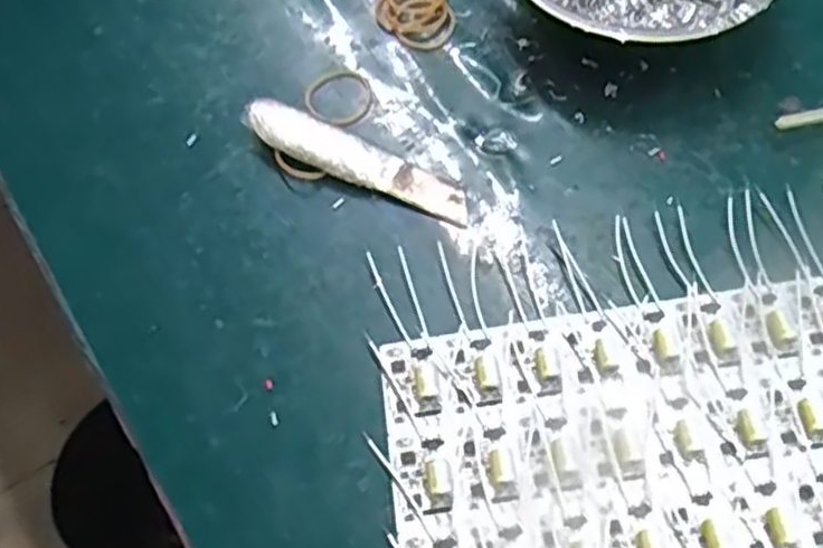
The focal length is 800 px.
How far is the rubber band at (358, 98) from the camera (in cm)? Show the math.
Opposite edges: (303, 99), (375, 99)
Actual size ≈ 3.2 cm
Apparent size = 375 - 303 = 72 px
Distance = focal length × actual size / apparent size = 800 × 3.2 / 72 = 35.6 cm
